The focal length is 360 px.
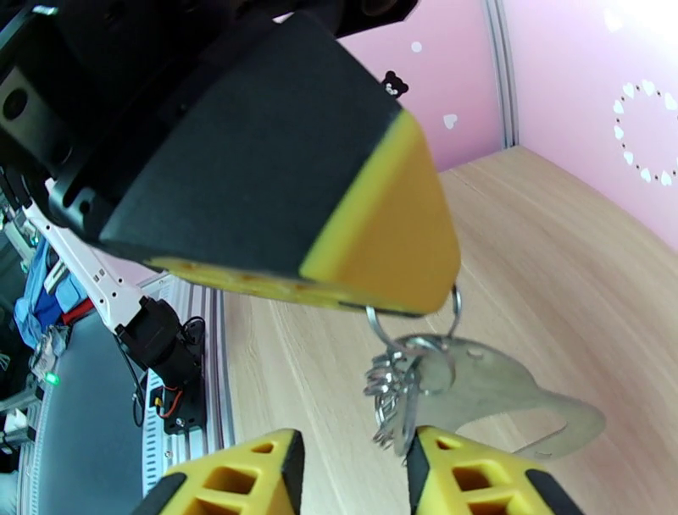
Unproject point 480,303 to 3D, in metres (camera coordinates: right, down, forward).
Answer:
(0.163, 0.045, 0.436)

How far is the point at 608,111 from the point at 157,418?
87.1cm

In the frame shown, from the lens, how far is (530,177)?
0.615m

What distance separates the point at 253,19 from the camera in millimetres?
63

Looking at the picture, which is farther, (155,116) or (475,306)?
(475,306)

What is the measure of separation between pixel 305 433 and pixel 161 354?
0.210 meters

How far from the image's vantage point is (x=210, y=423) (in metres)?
0.398

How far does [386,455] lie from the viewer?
0.325 meters

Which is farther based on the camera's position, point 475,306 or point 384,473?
point 475,306

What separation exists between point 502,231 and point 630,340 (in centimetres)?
26.9

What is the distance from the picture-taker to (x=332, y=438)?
353 millimetres

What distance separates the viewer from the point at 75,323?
0.652 metres

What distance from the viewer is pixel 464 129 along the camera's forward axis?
0.725m

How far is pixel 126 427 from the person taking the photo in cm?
40.9

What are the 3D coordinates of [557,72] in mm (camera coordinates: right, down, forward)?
(398, -381, 521)

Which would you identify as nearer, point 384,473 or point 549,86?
point 384,473

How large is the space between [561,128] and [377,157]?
2.386 feet
